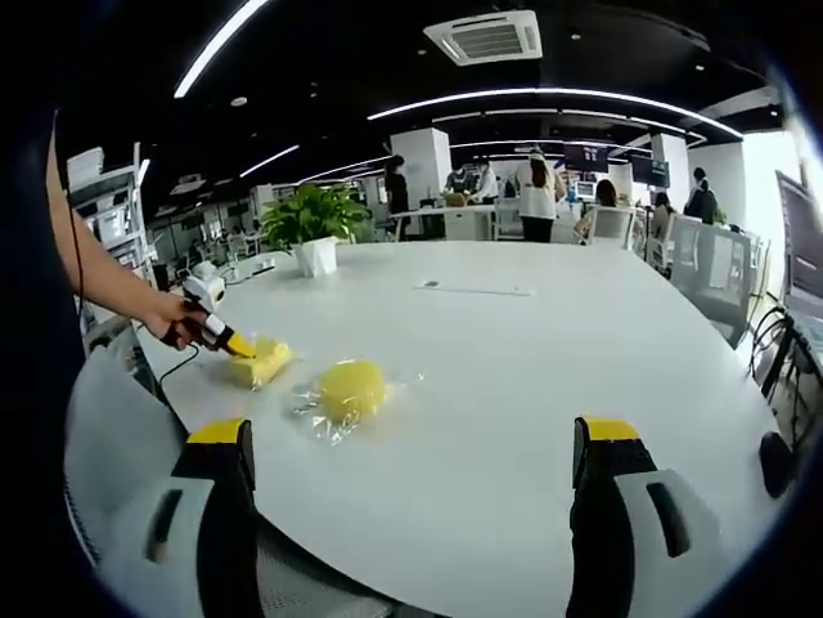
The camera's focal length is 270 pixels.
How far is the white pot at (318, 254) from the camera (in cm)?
93.8
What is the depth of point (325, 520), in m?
0.164
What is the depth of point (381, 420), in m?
0.281
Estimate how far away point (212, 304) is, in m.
0.383
